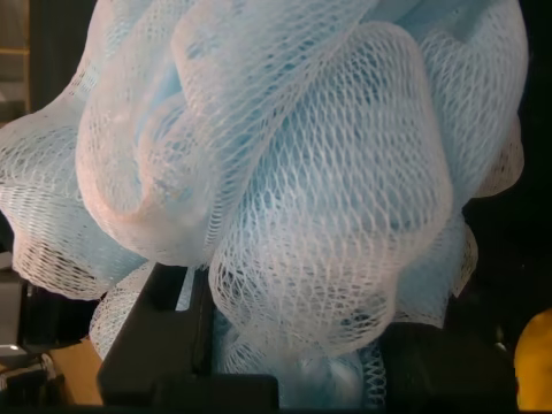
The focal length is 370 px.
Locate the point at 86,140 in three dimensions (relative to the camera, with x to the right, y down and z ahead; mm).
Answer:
(-46, -16, 88)

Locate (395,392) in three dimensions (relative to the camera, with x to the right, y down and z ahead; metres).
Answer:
(0.028, 0.044, 0.090)

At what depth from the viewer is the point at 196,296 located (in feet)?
0.309

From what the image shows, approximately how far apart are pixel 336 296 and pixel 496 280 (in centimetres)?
13.9

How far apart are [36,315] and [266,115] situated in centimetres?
38.0

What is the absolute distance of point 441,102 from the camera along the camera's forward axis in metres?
0.083

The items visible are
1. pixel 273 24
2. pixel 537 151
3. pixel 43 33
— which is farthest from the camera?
pixel 43 33

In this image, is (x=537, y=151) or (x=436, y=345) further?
(x=537, y=151)

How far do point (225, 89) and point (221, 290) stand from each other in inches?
1.74

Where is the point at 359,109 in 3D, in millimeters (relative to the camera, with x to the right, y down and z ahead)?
(17, -19, 76)

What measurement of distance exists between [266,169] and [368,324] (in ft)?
0.135

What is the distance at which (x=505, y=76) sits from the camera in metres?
0.083

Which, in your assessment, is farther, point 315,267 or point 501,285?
point 501,285

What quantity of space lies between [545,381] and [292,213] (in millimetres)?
129

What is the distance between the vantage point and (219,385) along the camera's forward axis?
0.243 ft

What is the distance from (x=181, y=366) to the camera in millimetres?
79

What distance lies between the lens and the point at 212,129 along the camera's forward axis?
0.076 metres

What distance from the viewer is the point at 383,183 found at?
0.077 metres

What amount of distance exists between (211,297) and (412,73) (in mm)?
69

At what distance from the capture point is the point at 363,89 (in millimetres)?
76

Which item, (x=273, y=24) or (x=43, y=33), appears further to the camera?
(x=43, y=33)

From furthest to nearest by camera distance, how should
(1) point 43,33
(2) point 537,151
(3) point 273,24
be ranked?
(1) point 43,33, (2) point 537,151, (3) point 273,24

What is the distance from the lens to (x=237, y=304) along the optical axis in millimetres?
85
